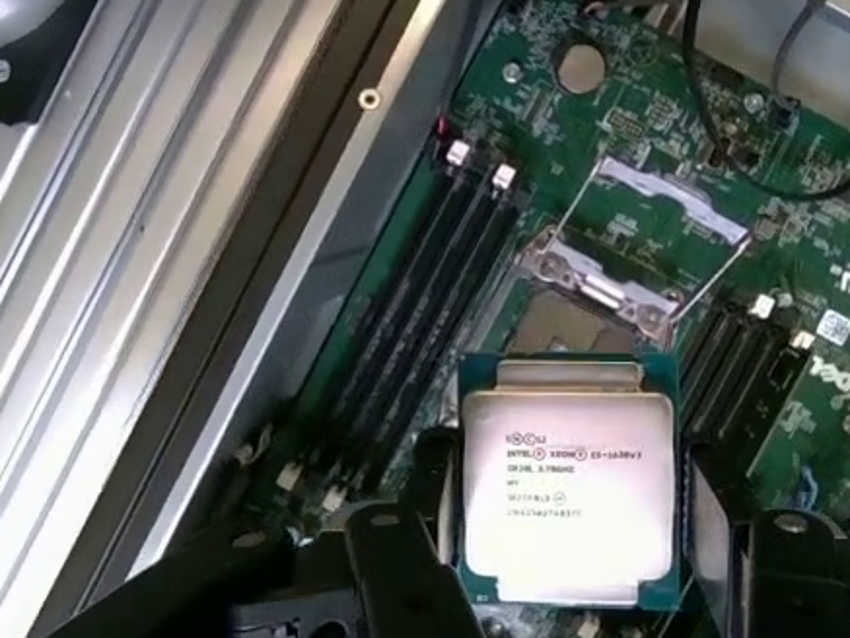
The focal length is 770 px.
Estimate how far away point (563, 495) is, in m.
0.144
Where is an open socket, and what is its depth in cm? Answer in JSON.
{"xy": [565, 327], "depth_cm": 31.6}
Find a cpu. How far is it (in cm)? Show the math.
Position in the image: (568, 495)
Opposite edges: (567, 354), (567, 605)
Apparent span = 605 − 354 = 251 px
Actual span ≈ 4.7 cm
Depth = focal length × actual span ÷ apparent span = 770 × 4.7 ÷ 251 = 14.4 cm
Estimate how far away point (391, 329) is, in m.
0.320
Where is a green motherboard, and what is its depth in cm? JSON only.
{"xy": [837, 269], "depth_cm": 31.8}
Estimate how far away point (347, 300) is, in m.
0.324
